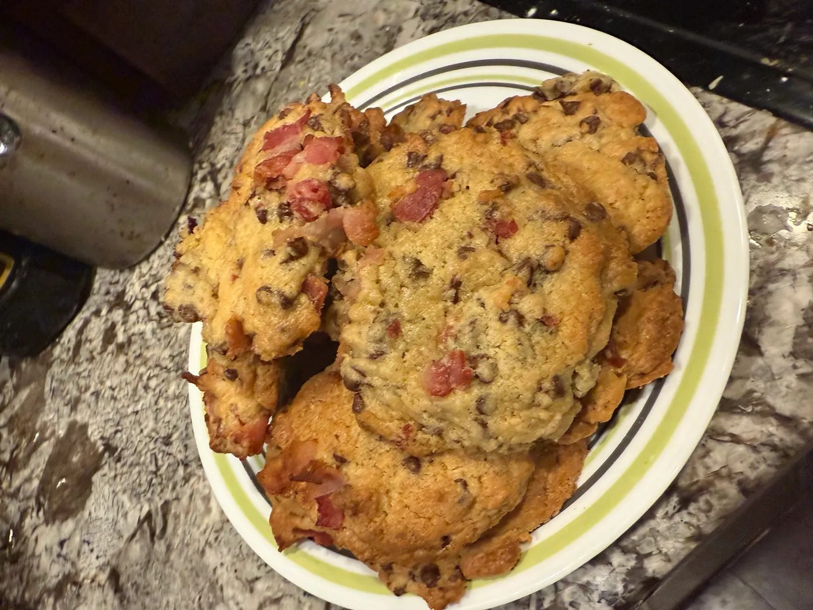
- Report the depth value at the cookie located at (475, 296). I need it in m. Answer in a sentence.
- The range from the camera to the cookie located at (475, 296) is 0.254 m.
- what is distance of the surface at (811, 289) to the camera
I need it in m. Answer in a sentence.
- From the look of it, the surface at (811, 289) is 0.273 m from the camera.
- At what distance from the camera does the surface at (546, 502) appear? I need it in m. Answer in a sentence.
- The depth at the surface at (546, 502) is 0.281 m.
- Could you estimate how far the surface at (801, 274) is from the camera? I need it in m. Answer in a sentence.
- The surface at (801, 274) sits 0.276 m from the camera.
